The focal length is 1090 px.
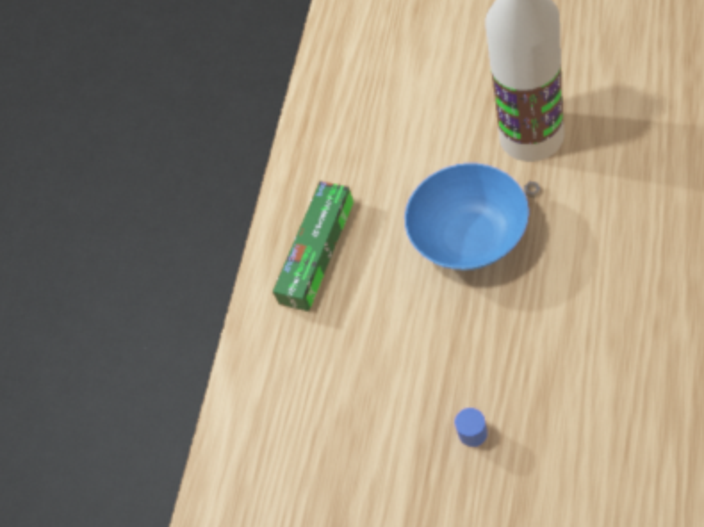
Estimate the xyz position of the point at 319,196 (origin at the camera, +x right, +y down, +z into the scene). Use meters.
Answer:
(-0.043, -0.090, 1.485)

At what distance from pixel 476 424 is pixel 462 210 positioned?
1.060 feet

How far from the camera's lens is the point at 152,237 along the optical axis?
2595mm

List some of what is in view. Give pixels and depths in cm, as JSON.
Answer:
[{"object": "cylinder", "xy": [471, 426], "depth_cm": 127.8}, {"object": "bottle", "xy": [526, 66], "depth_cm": 132.5}, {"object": "box", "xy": [312, 246], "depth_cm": 144.7}, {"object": "bowl", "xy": [466, 216], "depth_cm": 146.5}]

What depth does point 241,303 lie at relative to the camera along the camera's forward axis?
1.47 meters

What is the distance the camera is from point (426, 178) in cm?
144.9

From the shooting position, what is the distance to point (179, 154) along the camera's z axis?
106.55 inches

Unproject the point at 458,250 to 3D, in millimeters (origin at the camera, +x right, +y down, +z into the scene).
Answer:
(141, -18, 1441)

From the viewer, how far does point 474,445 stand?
130.2cm

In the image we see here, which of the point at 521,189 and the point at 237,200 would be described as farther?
the point at 237,200

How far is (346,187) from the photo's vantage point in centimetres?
148.3

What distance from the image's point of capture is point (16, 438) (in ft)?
7.85

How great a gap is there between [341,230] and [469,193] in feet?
0.59

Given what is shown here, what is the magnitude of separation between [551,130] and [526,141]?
0.115 ft

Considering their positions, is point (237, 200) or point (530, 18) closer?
point (530, 18)

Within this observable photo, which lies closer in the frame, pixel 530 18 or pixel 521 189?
pixel 530 18

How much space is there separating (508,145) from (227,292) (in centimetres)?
113.4

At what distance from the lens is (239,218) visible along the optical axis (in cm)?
257.5
